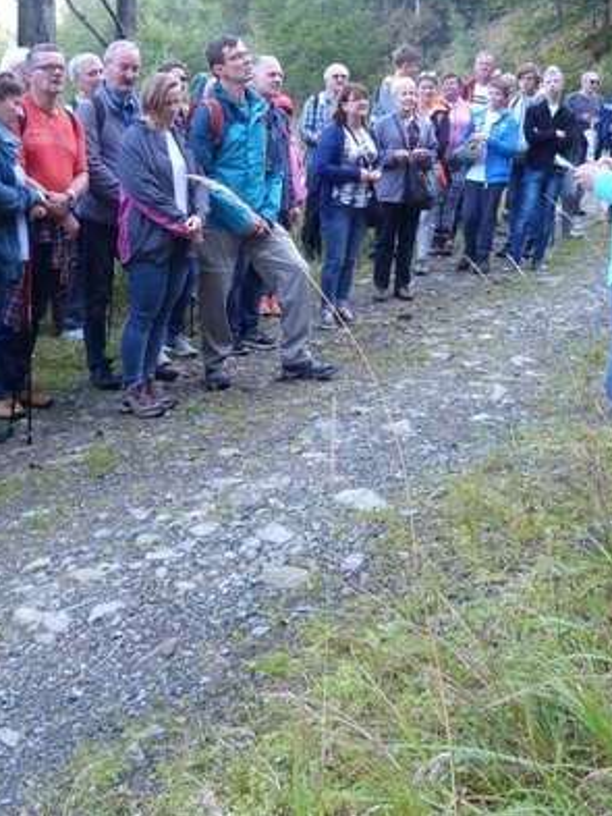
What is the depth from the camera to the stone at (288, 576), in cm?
345.2
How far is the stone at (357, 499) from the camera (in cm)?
406.4
